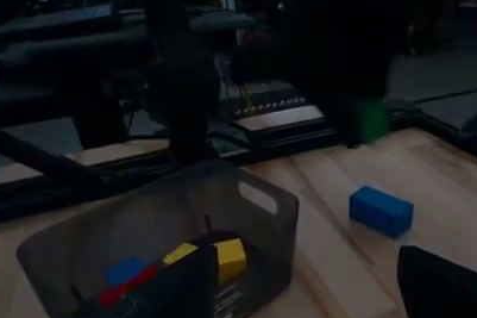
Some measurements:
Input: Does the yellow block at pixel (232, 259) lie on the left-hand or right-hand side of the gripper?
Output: Relative to my fingers, the yellow block at pixel (232, 259) is on my left.
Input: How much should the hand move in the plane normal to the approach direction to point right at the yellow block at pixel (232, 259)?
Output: Aligning the claw with the yellow block at pixel (232, 259) in the gripper frame takes 4.7 cm left and 11.4 cm down.
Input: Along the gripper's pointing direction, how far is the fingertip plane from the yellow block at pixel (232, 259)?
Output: Depth-wise, along the approach, the yellow block at pixel (232, 259) lies in front of the fingers by 19.6 cm.
